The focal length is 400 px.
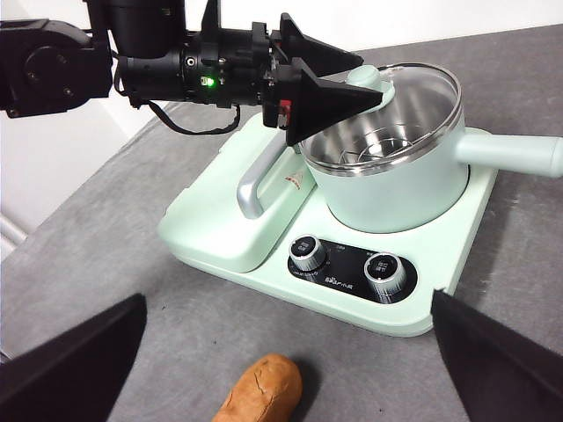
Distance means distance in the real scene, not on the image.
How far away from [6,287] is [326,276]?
25.18 inches

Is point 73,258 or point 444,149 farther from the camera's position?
point 73,258

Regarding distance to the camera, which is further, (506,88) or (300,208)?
(506,88)

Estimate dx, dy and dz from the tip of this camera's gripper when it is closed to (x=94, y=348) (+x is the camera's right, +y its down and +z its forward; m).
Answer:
(-0.047, 0.003, -0.029)

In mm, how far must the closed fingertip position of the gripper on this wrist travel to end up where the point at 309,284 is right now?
268

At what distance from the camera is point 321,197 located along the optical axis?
46.3cm

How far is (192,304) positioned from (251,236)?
0.152 metres

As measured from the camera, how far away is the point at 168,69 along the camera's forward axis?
0.308 metres

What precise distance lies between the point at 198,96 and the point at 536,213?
13.74 inches

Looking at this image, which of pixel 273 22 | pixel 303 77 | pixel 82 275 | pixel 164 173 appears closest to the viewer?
pixel 303 77

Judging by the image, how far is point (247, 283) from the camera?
17.49 inches

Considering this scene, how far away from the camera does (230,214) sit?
455mm

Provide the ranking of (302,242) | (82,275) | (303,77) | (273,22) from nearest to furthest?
(303,77), (302,242), (82,275), (273,22)

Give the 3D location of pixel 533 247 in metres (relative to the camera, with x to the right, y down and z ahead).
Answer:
(0.234, 0.036, 0.382)

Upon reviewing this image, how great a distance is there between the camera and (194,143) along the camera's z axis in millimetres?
814

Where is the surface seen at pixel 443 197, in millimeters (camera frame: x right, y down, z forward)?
(144, -11, 369)

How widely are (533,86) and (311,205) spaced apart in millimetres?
349

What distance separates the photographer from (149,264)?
597 millimetres

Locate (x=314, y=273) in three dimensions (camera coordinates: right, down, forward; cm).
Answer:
(2.6, 6.4, 39.1)

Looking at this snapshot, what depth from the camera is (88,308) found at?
583 mm

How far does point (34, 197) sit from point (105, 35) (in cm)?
132.7

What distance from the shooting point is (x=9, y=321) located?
63.6 cm

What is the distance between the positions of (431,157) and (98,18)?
27.4 centimetres

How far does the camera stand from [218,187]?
50.2 cm

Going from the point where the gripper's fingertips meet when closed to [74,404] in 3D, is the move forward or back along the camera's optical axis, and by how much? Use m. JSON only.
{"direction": "back", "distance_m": 0.035}

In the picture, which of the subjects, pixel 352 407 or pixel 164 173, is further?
pixel 164 173

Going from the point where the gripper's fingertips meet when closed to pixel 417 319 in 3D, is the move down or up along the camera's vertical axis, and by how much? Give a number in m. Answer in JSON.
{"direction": "down", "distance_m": 0.060}
